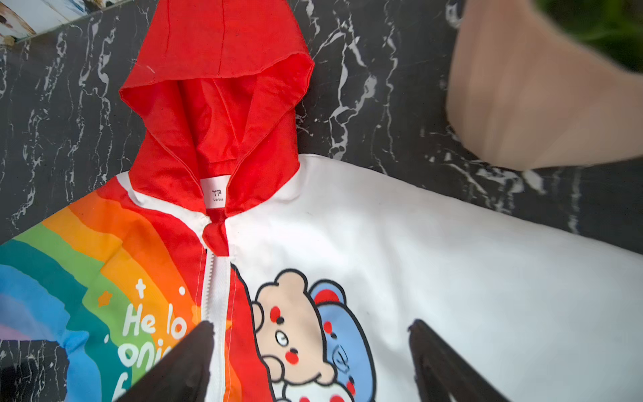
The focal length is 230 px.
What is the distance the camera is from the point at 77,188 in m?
0.319

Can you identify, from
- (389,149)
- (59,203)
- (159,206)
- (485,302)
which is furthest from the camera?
(59,203)

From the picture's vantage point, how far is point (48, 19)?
393 mm

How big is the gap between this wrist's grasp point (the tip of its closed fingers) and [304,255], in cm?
11.0

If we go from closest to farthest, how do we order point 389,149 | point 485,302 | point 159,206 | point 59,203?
point 485,302 → point 389,149 → point 159,206 → point 59,203

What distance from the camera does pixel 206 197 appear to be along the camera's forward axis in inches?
9.29

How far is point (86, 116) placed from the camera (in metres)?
0.333

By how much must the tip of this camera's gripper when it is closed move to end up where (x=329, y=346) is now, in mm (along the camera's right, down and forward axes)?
(13, 61, 93)

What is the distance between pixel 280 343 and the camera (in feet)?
0.658

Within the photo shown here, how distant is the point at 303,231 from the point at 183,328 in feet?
0.515

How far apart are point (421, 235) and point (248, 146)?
6.59 inches

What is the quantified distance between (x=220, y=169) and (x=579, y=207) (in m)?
0.303

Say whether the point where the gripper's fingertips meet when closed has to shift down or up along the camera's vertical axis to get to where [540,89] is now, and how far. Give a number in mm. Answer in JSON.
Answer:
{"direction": "up", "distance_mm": 94}

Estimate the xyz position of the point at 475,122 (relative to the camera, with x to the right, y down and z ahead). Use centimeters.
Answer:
(10.3, -4.8, 14.2)

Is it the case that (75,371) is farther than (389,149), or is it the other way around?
(75,371)

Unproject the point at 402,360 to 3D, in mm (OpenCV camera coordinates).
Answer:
(68, 112, 172)

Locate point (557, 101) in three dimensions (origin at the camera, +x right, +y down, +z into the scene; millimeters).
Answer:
(98, -38, 90)

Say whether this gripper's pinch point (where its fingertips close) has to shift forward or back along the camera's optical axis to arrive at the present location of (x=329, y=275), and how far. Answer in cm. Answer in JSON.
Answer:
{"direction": "forward", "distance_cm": 10.2}

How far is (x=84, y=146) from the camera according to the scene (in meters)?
0.326

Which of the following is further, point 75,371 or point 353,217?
point 75,371

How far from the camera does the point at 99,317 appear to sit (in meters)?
0.251

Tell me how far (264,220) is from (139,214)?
0.158 metres

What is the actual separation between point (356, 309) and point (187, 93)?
0.895ft

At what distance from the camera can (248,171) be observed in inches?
8.64

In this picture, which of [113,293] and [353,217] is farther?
[113,293]

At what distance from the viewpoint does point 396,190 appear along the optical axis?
0.637 feet

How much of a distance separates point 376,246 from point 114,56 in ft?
1.452
